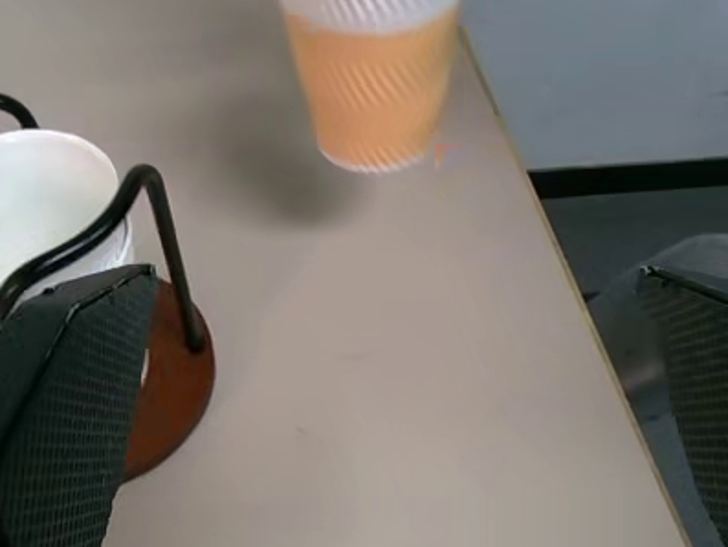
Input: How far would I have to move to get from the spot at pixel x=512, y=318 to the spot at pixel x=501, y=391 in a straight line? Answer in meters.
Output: about 0.037m
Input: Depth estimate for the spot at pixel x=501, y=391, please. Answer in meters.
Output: about 0.313m
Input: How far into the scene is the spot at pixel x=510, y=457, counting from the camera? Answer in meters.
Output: about 0.296m
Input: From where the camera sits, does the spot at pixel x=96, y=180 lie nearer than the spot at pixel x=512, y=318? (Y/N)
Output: Y
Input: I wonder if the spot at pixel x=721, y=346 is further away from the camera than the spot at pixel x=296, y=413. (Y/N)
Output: N
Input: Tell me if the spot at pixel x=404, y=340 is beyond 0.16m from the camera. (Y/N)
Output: Y
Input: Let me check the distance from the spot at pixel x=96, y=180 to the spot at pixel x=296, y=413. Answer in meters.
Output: about 0.125m
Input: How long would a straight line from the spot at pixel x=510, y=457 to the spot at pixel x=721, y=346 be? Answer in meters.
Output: about 0.219m
